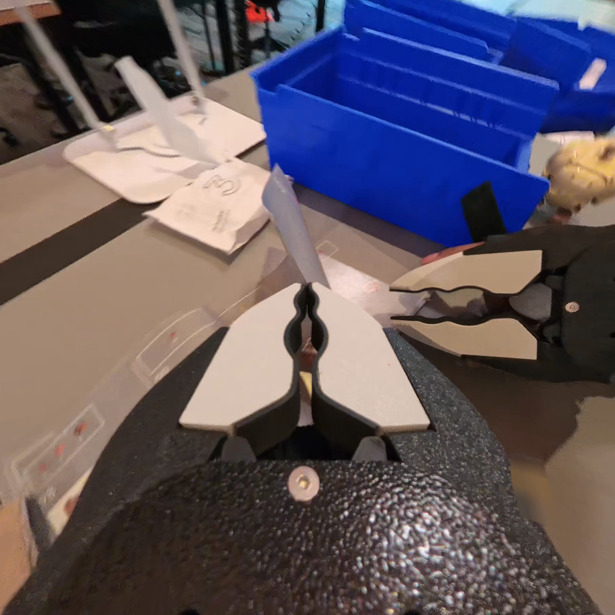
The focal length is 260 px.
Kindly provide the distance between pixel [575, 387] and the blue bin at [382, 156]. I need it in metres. 0.27 metres.
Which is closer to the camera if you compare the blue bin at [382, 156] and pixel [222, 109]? The blue bin at [382, 156].
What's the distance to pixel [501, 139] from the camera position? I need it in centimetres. 35 centimetres.
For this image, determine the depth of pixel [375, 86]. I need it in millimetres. 369 millimetres.
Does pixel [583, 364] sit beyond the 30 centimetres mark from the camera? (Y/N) N.
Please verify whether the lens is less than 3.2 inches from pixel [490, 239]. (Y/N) N.
